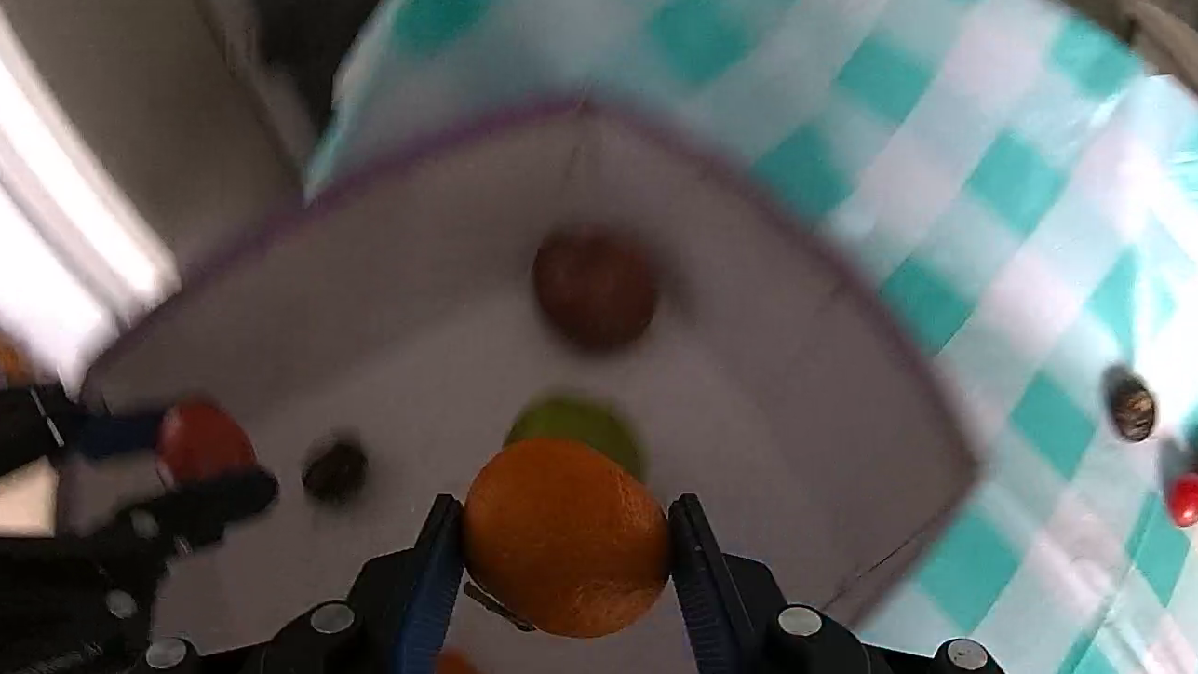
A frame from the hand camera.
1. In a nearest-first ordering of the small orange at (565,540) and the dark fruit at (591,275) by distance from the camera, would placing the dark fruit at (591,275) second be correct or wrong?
Correct
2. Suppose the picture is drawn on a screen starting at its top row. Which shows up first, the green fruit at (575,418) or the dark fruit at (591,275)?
The dark fruit
